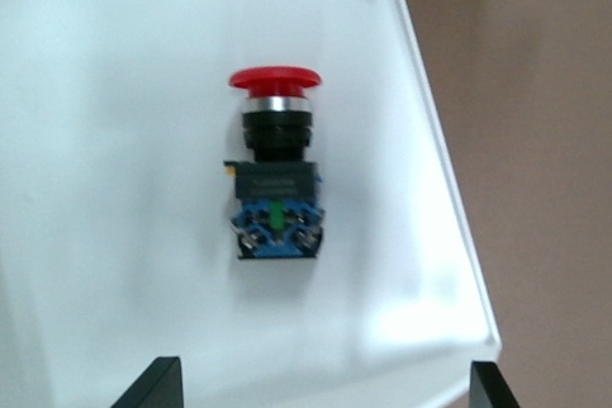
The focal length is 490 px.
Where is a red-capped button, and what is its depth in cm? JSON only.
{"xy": [265, 81], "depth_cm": 20.7}
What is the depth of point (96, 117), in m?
0.236
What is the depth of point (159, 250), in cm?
23.9
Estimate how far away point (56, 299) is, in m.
0.237
